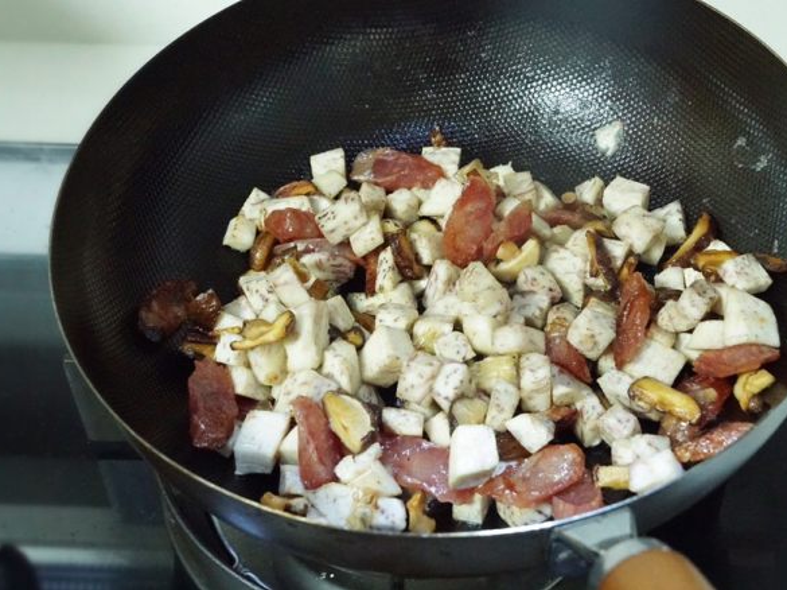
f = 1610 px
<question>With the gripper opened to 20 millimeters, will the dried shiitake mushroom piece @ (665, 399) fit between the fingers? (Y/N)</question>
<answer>Y</answer>
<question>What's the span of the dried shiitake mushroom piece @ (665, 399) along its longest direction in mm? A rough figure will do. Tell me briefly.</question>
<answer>close to 29 millimeters</answer>
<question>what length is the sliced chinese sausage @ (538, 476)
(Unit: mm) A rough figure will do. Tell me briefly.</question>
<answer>close to 41 millimeters</answer>
